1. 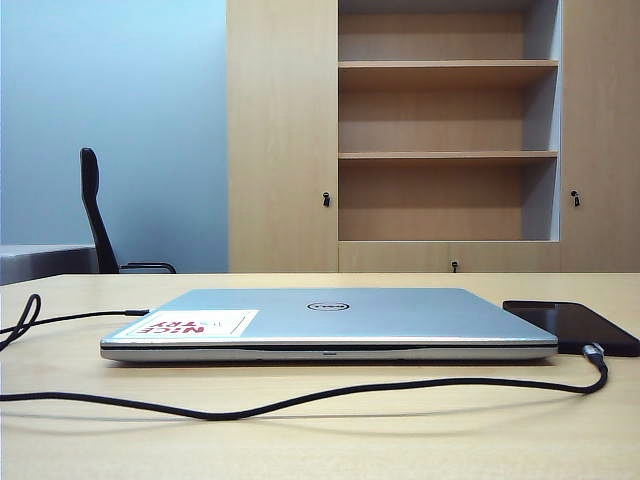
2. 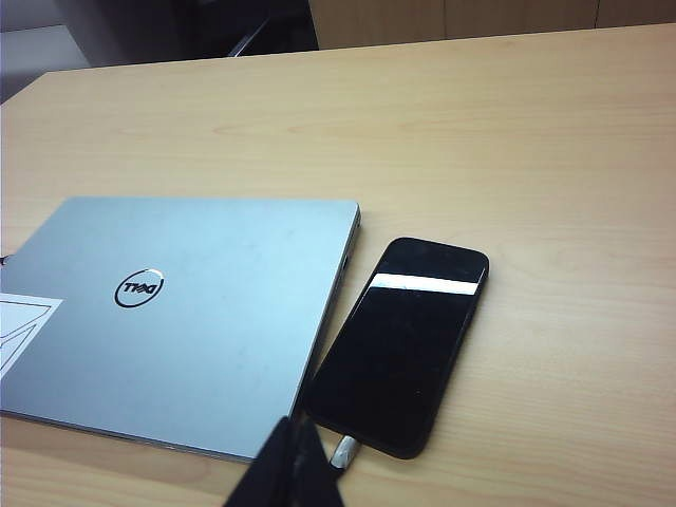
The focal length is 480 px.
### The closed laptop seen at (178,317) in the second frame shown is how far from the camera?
About 362 mm

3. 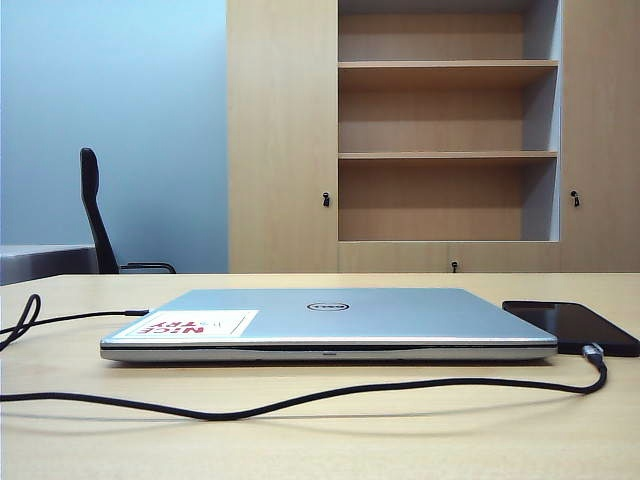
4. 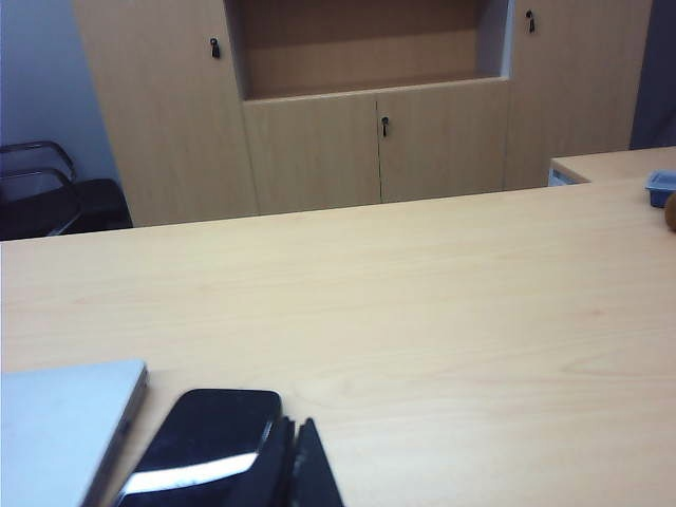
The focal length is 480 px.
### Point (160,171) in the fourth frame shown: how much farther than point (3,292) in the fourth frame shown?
About 1297 mm

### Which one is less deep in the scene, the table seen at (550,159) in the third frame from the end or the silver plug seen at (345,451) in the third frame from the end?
The silver plug

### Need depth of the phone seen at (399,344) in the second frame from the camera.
About 319 mm

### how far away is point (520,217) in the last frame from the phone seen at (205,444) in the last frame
About 506 mm

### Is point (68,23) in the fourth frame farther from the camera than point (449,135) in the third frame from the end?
Yes

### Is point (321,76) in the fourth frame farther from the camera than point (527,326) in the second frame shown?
Yes

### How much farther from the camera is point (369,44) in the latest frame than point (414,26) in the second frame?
327 mm

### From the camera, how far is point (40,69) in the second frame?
About 2003 mm

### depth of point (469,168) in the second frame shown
About 457 mm

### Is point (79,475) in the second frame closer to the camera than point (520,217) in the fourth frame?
Yes

